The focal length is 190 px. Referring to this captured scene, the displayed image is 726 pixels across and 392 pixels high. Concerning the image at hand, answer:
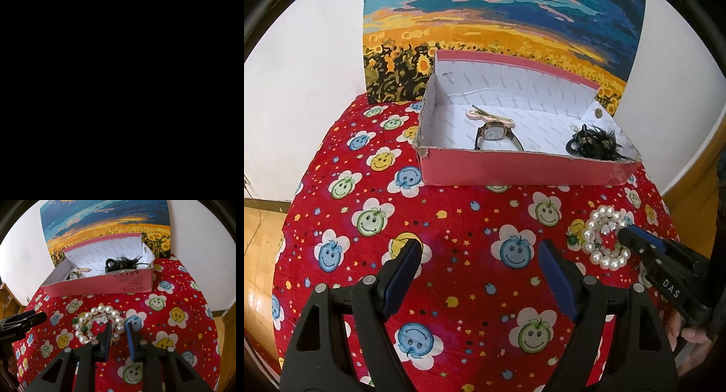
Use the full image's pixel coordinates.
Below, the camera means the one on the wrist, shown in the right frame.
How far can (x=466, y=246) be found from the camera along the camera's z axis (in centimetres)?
14.5

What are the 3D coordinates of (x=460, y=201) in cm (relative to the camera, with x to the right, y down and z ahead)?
(-1.7, 0.7, 16.8)

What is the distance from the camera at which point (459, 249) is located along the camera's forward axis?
14.4 cm

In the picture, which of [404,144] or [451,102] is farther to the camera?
[451,102]

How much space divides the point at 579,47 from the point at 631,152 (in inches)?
7.71

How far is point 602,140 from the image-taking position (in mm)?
201

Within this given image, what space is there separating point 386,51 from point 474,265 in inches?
12.34

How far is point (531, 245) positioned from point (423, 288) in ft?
0.315

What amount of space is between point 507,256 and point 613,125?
276mm

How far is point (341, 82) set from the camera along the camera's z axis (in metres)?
0.252

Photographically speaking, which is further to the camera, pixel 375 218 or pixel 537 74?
pixel 537 74

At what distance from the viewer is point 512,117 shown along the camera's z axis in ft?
0.863

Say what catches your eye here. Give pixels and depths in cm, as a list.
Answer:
- watch [496, 135]: 21.0 cm
- hair clip [488, 116]: 23.8 cm

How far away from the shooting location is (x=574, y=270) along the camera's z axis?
0.257 feet

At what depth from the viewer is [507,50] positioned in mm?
222

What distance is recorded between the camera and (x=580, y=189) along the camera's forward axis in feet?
0.650

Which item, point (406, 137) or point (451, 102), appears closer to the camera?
point (406, 137)

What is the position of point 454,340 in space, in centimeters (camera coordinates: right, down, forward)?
(-1.7, 10.5, 10.1)
